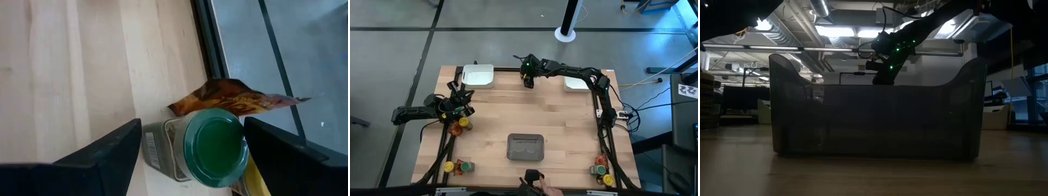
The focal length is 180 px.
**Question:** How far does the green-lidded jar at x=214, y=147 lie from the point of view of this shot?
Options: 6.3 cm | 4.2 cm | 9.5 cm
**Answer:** 9.5 cm

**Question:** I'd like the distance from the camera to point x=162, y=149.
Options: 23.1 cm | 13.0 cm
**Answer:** 13.0 cm

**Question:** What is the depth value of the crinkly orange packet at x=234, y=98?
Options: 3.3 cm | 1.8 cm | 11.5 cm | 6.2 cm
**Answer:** 11.5 cm

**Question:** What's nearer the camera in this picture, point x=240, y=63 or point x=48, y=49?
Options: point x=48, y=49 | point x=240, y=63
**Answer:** point x=48, y=49

